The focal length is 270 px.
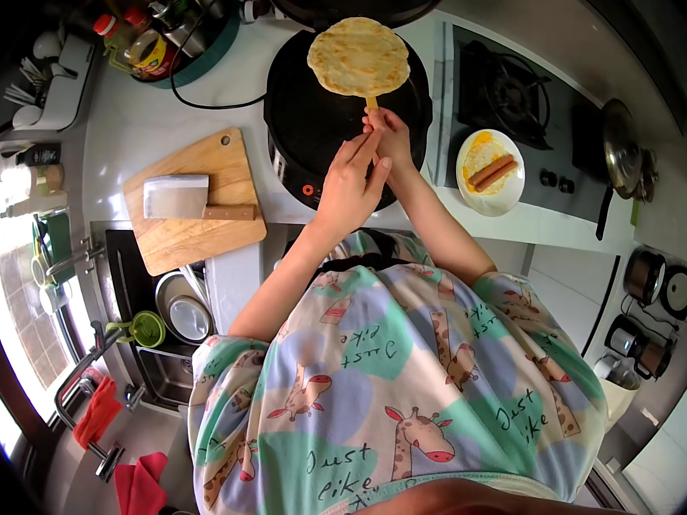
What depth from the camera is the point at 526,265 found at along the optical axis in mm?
1565

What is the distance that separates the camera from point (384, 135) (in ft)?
1.193

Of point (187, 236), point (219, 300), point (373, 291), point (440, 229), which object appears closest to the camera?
point (373, 291)

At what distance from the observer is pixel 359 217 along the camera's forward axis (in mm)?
336

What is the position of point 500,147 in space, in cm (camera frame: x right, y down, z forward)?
(37.2, -26.5, 51.1)

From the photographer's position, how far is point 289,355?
241mm

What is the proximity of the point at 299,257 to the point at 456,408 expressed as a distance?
0.853ft

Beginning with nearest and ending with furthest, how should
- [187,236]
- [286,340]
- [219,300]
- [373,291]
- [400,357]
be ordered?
[400,357], [286,340], [373,291], [187,236], [219,300]

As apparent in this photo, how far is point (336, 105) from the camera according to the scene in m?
0.443

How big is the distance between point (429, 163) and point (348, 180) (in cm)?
30.9

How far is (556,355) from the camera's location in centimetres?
17.9

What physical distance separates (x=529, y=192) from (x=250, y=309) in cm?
83.1

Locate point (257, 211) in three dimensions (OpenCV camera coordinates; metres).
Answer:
(-0.177, -0.094, 0.515)

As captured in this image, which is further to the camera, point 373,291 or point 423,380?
point 373,291

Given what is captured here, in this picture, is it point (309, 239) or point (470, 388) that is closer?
point (470, 388)

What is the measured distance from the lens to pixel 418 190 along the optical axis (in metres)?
0.366

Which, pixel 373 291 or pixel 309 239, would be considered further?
pixel 309 239

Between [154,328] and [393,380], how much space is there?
2.886ft

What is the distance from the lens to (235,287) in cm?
58.8

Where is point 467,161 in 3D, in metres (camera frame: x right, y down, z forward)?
(0.278, -0.217, 0.522)

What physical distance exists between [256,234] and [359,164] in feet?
0.994

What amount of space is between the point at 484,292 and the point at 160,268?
2.258ft

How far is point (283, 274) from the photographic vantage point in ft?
1.155
